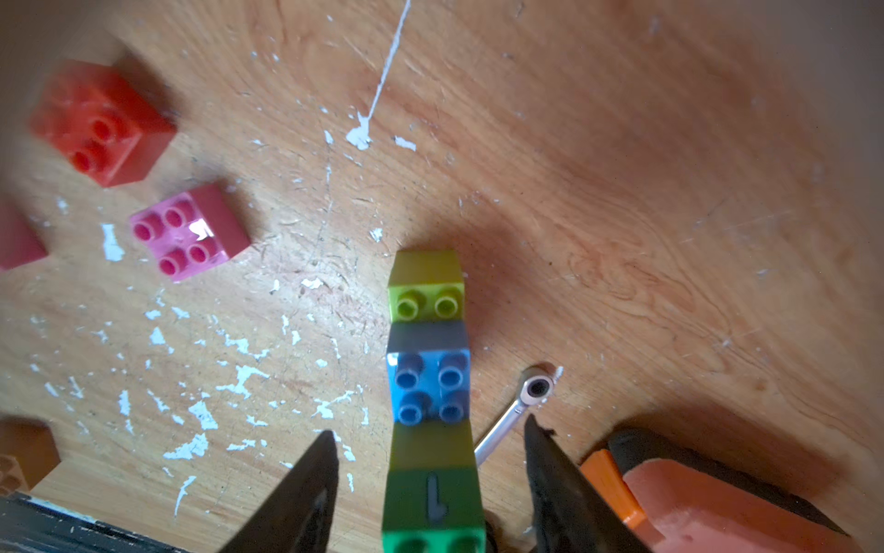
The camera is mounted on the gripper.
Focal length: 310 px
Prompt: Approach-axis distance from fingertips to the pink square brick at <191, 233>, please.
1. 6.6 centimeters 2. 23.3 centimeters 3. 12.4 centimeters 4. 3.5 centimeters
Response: 1.

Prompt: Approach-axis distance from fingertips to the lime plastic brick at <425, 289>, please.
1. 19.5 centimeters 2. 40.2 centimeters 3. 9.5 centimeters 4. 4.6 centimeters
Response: 4.

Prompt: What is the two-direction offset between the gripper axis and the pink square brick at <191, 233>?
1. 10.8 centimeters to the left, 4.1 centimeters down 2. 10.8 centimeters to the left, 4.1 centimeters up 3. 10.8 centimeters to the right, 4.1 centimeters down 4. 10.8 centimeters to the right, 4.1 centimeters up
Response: 2.

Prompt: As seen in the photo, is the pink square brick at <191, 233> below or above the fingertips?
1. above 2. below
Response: 1.

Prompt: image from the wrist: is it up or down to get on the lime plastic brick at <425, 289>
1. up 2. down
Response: 1.

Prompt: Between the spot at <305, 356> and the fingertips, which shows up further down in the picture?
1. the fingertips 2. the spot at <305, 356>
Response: 1.

